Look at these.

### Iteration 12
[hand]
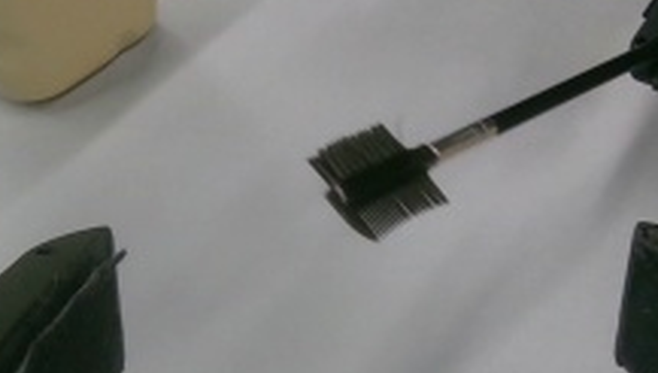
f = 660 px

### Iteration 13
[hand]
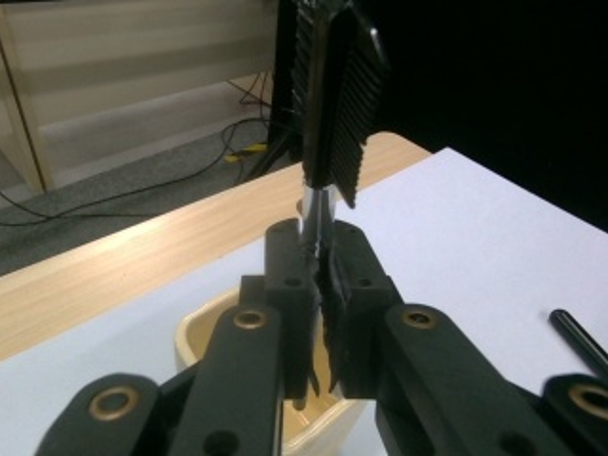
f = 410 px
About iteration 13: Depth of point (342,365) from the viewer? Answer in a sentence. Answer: Point (342,365) sits 8.2 centimetres from the camera.
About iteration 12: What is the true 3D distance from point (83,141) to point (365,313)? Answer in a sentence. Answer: The segment joining point (83,141) and point (365,313) has a length of 13.3 centimetres.
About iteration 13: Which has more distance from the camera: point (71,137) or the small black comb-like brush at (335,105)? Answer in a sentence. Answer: Between the small black comb-like brush at (335,105) and point (71,137), the more distant from the lens is point (71,137).
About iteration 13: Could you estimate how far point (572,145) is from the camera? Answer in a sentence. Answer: Seen from the camera, point (572,145) lies at a depth of 86.3 centimetres.
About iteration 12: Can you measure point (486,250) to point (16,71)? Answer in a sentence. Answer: The actual distance between point (486,250) and point (16,71) is close to 18.8 centimetres.
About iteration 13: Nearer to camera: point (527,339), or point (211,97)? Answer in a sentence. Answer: The nearer to the camera, of point (527,339) and point (211,97), is point (527,339).
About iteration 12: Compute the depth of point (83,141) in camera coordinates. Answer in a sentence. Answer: The distance from the camera to point (83,141) is 26.0 centimetres.
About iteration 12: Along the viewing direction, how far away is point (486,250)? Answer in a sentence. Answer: Point (486,250) sits 23.3 centimetres from the camera.
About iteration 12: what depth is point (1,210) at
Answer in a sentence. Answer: Point (1,210) lies at roughly 23.9 centimetres from the camera.
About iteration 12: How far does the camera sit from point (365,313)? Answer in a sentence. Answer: Measured from the camera, point (365,313) is 21.6 centimetres away.
